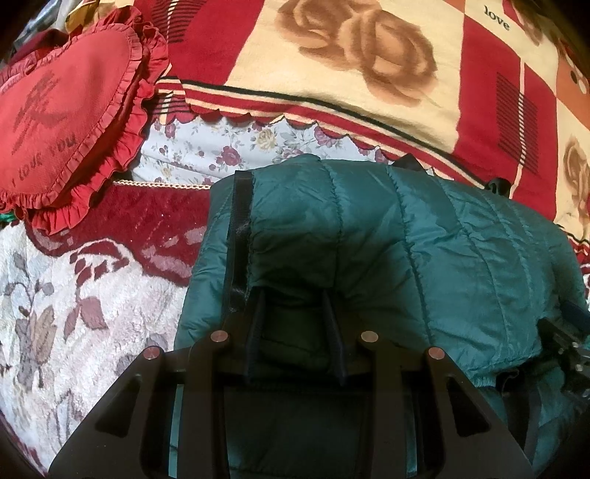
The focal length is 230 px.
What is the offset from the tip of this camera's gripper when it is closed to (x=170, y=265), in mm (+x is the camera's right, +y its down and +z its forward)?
(-108, -14, 51)

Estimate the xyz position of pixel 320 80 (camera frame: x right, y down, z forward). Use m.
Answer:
(0.031, -0.174, 0.198)

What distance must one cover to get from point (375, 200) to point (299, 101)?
0.493 ft

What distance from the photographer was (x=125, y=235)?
21.7 cm

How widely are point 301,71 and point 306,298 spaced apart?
23.1 centimetres

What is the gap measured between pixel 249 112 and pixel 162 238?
0.528ft

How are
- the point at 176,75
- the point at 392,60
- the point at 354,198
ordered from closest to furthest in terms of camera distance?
the point at 354,198 → the point at 392,60 → the point at 176,75

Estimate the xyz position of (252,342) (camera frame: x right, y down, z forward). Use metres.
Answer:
(-0.015, 0.038, 0.078)

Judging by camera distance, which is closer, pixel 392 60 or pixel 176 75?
pixel 392 60

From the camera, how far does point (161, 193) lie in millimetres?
251

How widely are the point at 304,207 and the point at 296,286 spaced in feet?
0.135

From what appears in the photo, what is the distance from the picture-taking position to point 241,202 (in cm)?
12.2

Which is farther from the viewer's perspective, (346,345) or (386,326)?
(386,326)

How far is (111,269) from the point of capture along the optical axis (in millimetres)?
180

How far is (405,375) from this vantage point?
63 millimetres

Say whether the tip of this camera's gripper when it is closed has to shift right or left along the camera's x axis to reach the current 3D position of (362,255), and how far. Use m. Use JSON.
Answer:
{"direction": "right", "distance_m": 0.038}

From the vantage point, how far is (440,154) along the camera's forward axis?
21.0cm

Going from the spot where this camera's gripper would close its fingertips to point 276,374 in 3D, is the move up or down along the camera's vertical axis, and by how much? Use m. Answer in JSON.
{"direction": "down", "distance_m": 0.026}

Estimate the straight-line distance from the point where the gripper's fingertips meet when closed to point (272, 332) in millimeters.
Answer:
31

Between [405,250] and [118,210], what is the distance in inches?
12.55

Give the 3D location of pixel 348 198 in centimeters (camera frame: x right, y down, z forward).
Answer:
(3.2, -2.5, 12.5)

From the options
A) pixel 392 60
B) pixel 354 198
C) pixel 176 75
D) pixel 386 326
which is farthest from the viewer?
pixel 176 75

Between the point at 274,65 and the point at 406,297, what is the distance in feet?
0.835

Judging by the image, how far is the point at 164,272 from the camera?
175mm

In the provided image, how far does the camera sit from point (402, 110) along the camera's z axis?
0.198 m

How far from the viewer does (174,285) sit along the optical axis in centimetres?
16.6

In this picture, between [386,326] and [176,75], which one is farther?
[176,75]
